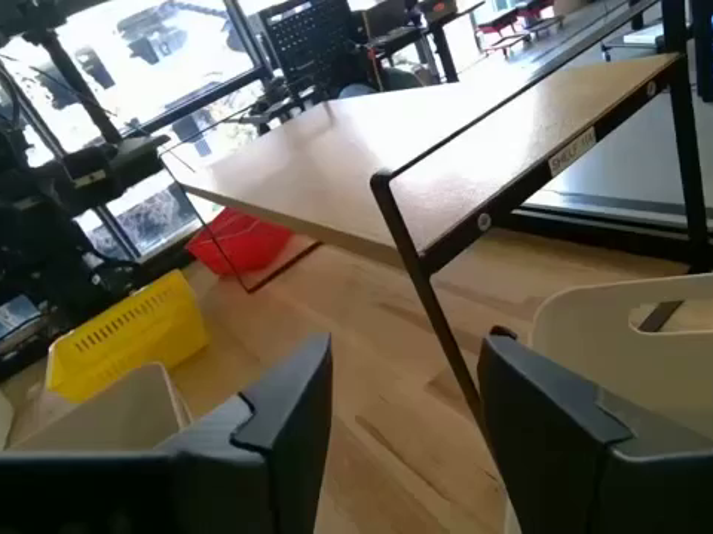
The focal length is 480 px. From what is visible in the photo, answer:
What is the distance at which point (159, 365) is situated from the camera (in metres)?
0.336

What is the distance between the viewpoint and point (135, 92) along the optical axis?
2.966 meters

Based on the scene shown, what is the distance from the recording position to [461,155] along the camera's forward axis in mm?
258

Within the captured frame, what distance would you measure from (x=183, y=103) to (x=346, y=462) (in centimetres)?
321.0

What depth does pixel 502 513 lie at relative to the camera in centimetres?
24.5

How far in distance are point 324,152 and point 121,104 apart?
3.078 m

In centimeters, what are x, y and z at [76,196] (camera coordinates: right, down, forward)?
(-31.4, -7.9, 53.9)

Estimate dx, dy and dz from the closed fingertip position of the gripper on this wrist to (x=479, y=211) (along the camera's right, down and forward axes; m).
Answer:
(0.040, -0.042, 0.092)

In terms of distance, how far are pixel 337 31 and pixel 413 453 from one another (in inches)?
96.02

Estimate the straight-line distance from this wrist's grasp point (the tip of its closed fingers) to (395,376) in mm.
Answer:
259

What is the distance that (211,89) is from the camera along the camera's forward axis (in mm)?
3123

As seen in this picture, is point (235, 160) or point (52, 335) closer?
point (235, 160)

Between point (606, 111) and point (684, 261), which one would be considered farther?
point (684, 261)

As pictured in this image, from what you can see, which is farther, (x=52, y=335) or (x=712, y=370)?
(x=52, y=335)

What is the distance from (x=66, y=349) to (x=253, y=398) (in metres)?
0.483

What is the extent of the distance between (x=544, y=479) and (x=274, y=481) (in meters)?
0.044

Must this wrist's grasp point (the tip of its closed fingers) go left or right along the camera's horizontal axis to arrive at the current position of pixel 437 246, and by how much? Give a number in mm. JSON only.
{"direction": "right", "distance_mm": 21}

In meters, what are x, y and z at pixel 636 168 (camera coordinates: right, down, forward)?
(1.210, -0.427, 2.053)

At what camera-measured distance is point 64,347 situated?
18.48 inches

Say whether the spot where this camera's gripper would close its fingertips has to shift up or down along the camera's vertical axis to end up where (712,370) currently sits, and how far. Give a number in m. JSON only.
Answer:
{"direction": "down", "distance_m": 0.030}

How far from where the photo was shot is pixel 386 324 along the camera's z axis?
0.418 m

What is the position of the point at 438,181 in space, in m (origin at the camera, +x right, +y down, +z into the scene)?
(0.041, -0.043, 0.240)

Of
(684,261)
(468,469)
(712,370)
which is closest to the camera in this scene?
(712,370)

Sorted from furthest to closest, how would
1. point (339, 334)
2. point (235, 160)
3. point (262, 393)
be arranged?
1. point (235, 160)
2. point (339, 334)
3. point (262, 393)

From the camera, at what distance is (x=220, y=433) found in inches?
2.41

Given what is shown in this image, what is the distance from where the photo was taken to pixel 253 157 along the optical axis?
0.474 metres

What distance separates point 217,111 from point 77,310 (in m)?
2.779
